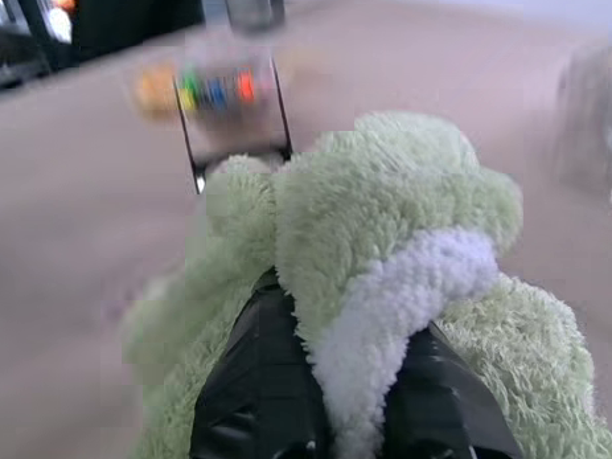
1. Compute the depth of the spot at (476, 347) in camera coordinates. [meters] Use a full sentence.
The spot at (476, 347) has a depth from the camera of 0.082 meters.
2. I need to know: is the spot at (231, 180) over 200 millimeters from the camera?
No.
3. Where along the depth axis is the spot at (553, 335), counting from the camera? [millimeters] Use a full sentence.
In camera coordinates, the spot at (553, 335) has a depth of 90 millimeters.
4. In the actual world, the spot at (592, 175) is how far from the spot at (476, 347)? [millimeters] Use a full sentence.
The real-world distance between the spot at (592, 175) and the spot at (476, 347) is approximately 304 millimeters.
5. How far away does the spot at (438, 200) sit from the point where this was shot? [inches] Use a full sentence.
The camera is separated from the spot at (438, 200) by 3.0 inches.
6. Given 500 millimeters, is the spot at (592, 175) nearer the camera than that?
Yes.
